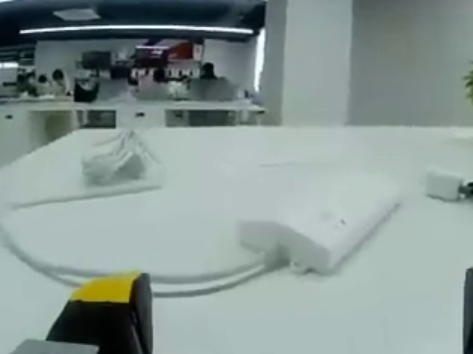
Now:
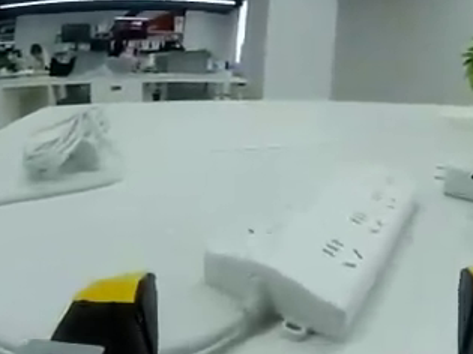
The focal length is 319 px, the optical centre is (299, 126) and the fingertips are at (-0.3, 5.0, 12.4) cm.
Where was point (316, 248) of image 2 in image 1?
[315, 216]
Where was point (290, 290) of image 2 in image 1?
[296, 240]
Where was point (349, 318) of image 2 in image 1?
[335, 259]
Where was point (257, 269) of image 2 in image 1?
[274, 227]
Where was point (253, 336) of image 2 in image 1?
[268, 272]
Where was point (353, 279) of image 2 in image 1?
[339, 233]
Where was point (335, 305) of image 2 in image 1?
[325, 246]
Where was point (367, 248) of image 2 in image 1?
[351, 219]
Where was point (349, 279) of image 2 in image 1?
[335, 233]
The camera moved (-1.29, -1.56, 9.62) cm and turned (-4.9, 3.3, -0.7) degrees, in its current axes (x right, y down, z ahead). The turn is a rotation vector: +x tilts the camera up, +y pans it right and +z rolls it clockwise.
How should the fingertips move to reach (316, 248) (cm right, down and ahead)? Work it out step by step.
Match in image 1: (315, 216)
Lens distortion: small
With the camera's turn undone = (315, 216) rotated by (4.9, -3.3, 0.7) degrees = (296, 187)
Disparity in y = 187 - 248 = -61 px
Pixels from centre = 187 - 126 = 61 px
Depth = (focal length × move down - pixels from centre × move ahead) / disparity = (319 × (-1.56) - 61 × 9.62) / (-61) = (-497.64 - 586.82) / (-61) = -1084.46 / (-61) = 17.8 cm
Right of the camera ≈ 1.0 cm
Down from the camera ≈ 7.1 cm
From the fingertips = (right, down, depth) - fingertips = (1.0, 7.1, 17.8) - (-0.3, 5.0, 12.4) = (1.3, 2.1, 5.4) cm
Between the fingers? no
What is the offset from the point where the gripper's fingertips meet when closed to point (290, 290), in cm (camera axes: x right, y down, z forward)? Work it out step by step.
Match in image 1: (296, 240)
Lens distortion: too large to triangulate
Depth by eye ≈ 14.4 cm
Right of the camera ≈ -0.4 cm
Down from the camera ≈ 8.1 cm
From the fingertips = (right, down, depth) - fingertips = (-0.4, 8.1, 14.4) - (-0.3, 5.0, 12.4) = (-0.1, 3.1, 2.0) cm
Between the fingers? no
